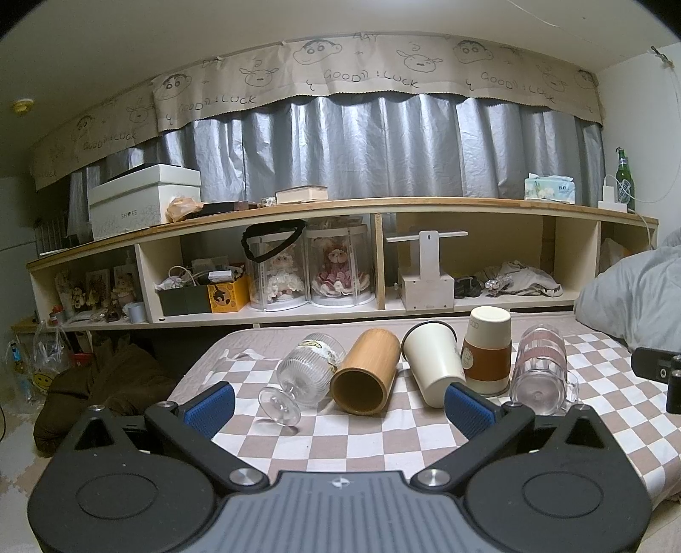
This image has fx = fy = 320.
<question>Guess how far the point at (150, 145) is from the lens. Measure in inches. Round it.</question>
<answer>39 inches</answer>
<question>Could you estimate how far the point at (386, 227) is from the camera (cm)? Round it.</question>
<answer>101 centimeters</answer>
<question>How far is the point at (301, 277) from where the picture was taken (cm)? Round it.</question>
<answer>92 centimeters</answer>
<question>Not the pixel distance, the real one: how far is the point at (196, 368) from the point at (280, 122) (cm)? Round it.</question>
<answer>86 centimeters</answer>
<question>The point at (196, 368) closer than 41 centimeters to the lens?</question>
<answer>No</answer>
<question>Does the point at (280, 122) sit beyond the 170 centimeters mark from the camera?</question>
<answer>No</answer>
